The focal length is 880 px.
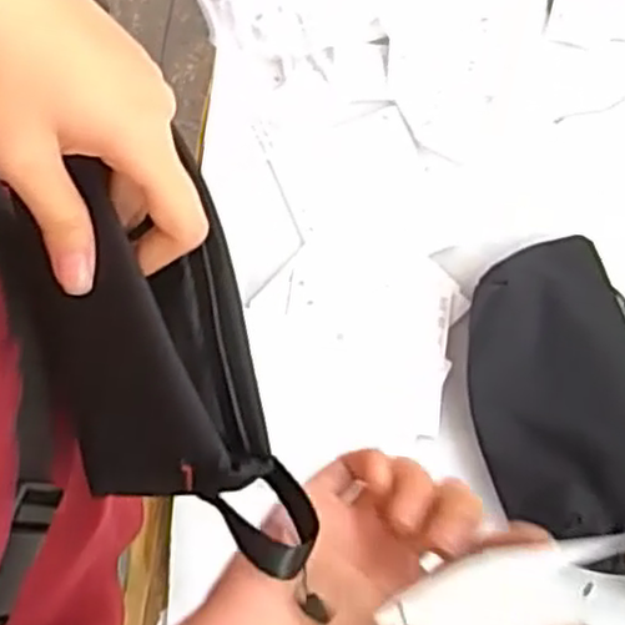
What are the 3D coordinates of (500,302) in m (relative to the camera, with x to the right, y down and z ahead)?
(0.109, -0.007, 0.516)

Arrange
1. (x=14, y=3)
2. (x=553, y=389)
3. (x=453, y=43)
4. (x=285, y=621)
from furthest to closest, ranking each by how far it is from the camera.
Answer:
(x=453, y=43)
(x=553, y=389)
(x=285, y=621)
(x=14, y=3)

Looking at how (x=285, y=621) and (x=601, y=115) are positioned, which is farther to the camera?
(x=601, y=115)

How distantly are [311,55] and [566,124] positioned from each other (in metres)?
0.176

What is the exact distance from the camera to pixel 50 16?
27.6cm

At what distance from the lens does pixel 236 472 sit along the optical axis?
31.0 centimetres

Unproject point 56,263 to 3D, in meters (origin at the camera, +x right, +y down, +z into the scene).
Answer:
(-0.093, -0.018, 0.316)

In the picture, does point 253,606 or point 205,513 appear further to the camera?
point 205,513

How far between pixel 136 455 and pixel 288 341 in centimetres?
22.8

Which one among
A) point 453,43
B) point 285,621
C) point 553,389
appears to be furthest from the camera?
point 453,43

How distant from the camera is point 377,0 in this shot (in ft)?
1.834

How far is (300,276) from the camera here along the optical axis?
0.559 meters

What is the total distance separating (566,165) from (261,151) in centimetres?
20.1

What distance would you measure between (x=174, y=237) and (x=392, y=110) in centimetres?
29.7

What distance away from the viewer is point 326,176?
57.1 centimetres

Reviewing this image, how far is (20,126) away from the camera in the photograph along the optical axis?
27.6cm

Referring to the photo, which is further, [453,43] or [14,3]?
[453,43]

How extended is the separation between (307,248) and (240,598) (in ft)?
0.957

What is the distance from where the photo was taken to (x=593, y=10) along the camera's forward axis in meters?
0.583

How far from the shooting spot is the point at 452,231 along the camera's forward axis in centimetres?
56.5

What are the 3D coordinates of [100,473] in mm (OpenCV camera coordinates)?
(-81, 60, 341)

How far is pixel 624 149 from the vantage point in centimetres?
57.9

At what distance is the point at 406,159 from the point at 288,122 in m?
0.081
